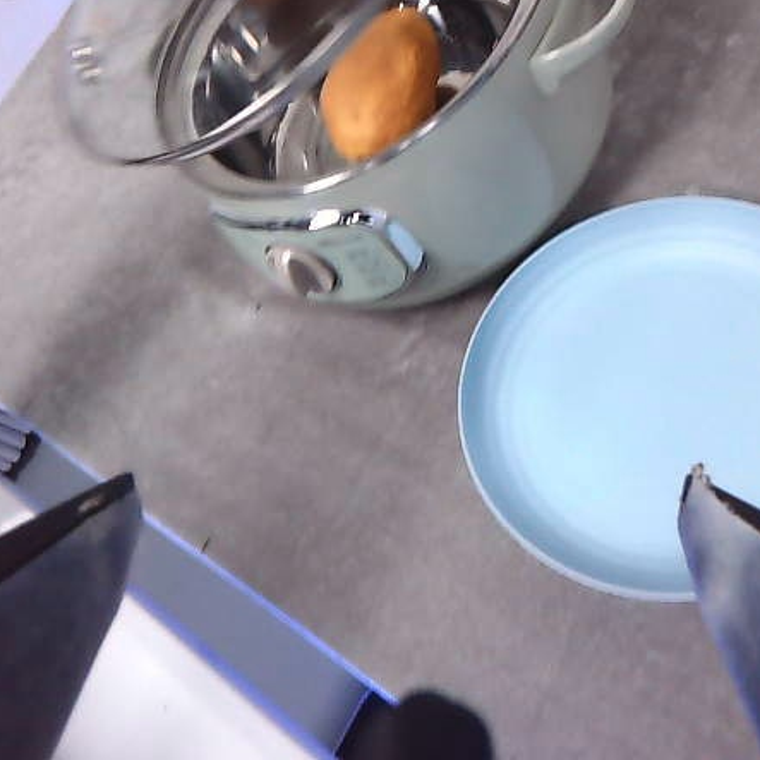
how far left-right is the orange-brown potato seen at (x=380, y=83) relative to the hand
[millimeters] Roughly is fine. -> 18 millimeters to the left
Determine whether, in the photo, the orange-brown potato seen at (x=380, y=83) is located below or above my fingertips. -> Above
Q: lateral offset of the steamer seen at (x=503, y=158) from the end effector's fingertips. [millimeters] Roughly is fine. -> 44 millimeters to the right
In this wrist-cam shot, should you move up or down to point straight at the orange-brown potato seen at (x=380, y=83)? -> Up
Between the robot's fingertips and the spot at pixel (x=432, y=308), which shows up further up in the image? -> The spot at pixel (x=432, y=308)
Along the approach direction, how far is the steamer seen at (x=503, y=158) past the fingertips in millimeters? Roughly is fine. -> About 266 millimeters
